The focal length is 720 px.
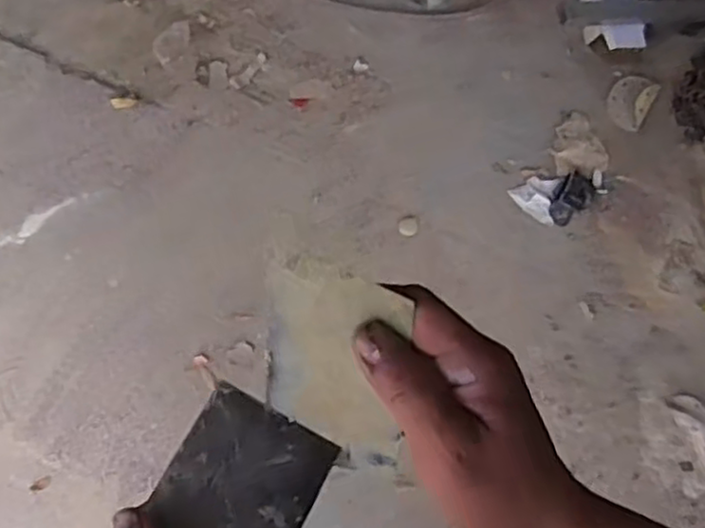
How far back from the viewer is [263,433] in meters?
0.384

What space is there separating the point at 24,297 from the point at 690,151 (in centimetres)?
151.1

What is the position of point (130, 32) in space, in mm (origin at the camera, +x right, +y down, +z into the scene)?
(-548, -573, 1770)

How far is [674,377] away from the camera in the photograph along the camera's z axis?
1454 mm

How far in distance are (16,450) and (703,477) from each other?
137.7 centimetres

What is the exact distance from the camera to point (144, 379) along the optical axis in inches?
60.55

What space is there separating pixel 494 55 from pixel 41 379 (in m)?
1.251

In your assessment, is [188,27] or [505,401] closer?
[505,401]

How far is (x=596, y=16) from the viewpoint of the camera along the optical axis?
1614mm

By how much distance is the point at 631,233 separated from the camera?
1544 mm

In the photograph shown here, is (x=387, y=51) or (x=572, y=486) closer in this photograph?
(x=572, y=486)

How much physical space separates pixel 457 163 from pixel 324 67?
0.401 meters

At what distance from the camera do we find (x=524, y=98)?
64.98 inches

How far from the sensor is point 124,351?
1.561 m

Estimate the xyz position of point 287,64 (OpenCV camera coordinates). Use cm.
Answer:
(-15.8, -48.4, 173.4)

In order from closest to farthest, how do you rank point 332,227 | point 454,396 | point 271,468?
point 454,396
point 271,468
point 332,227

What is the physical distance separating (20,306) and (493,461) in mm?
1487

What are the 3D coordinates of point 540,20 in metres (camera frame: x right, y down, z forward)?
(0.453, -0.587, 1.710)

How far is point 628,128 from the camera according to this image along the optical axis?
5.299ft

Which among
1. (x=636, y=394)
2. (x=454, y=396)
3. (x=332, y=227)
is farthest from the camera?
(x=332, y=227)

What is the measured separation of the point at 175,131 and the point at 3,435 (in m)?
0.750

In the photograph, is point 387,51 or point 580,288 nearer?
point 580,288

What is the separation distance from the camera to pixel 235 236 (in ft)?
5.325
